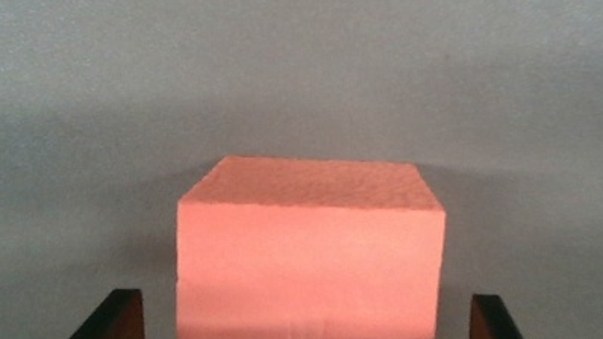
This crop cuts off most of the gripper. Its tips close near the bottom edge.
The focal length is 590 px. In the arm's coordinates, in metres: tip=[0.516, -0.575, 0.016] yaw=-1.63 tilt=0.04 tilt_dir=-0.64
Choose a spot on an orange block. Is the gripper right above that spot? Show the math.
Orange block: pixel (311, 259)
Going straight down, the gripper lands at: (307, 329)
Gap right in the picture ≈ 0.003 m
Gap up in the picture ≈ 0.032 m
Picture right, in the arm's axes = (cos(yaw), sin(yaw)) = (cos(-1.63), sin(-1.63)) = (-0.059, -0.998)
Picture up, in the arm's axes = (-sin(yaw), cos(yaw)) = (0.998, -0.059)
Move = gap right * picture right + gap up * picture up = 0.003 * (-0.059, -0.998) + 0.032 * (0.998, -0.059) = (0.032, -0.005) m
Goal = tip + move = (0.516, -0.575) + (0.032, -0.005) = (0.548, -0.580) m
Distance to move = sqrt(0.032^2 + (-0.005)^2) = 0.032 m
Lined up (within 0.02 m)? 0.032 >= 0.02, so no
